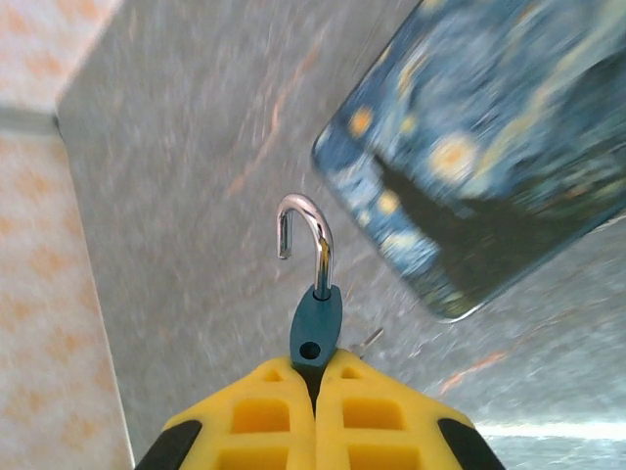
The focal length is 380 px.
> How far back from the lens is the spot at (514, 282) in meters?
0.168
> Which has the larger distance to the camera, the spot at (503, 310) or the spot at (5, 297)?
spot at (5, 297)
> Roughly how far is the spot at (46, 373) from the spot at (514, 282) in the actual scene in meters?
0.709
